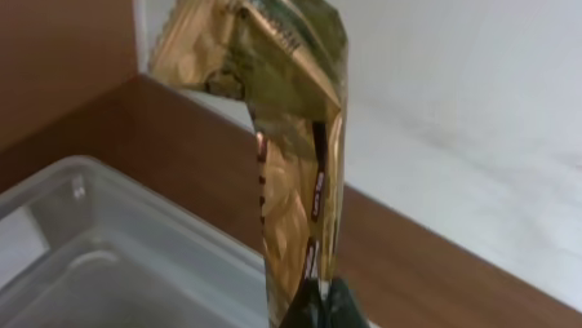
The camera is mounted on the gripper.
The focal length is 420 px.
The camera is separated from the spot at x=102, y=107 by 0.560 metres.
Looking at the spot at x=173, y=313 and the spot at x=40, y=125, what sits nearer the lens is the spot at x=173, y=313.
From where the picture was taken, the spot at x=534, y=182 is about 0.398 metres away.
